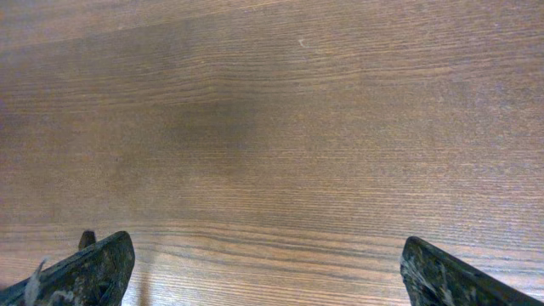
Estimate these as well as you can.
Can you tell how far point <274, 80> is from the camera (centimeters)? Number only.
28.3

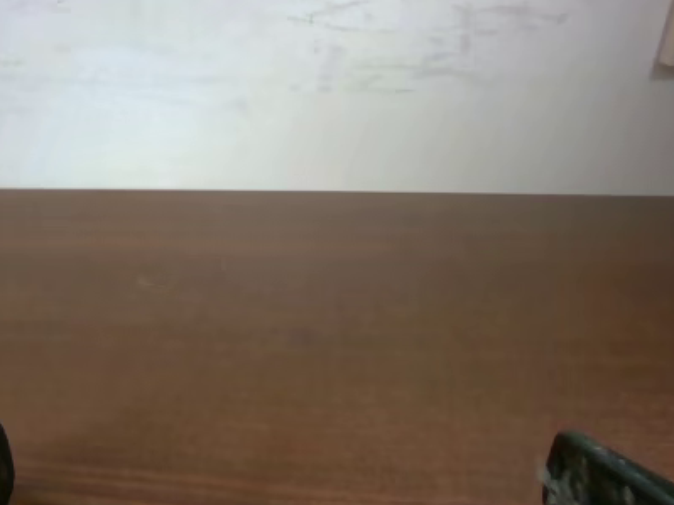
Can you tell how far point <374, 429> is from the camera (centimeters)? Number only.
32.1

